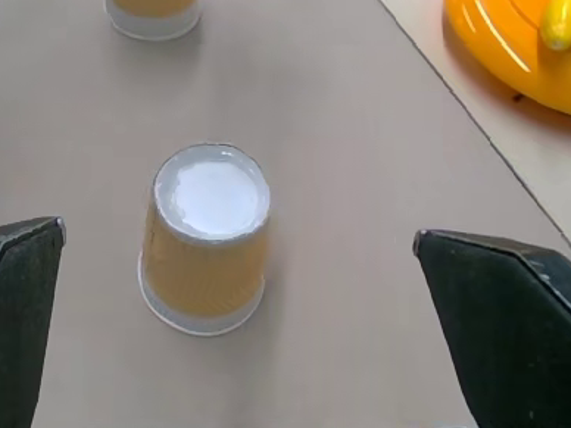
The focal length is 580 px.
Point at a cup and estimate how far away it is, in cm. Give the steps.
Location: (202, 261)
Endpoints: (146, 233), (266, 245)
Span in pixels = √((266 - 146)² + (245 - 233)²) = 121 px
Real span ≈ 5.5 cm
Depth = focal length · real span / span in pixels = 580 · 5.5 / 121 = 26.4 cm
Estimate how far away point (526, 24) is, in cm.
39.4
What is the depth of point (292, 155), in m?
0.374
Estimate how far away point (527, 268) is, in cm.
7.2
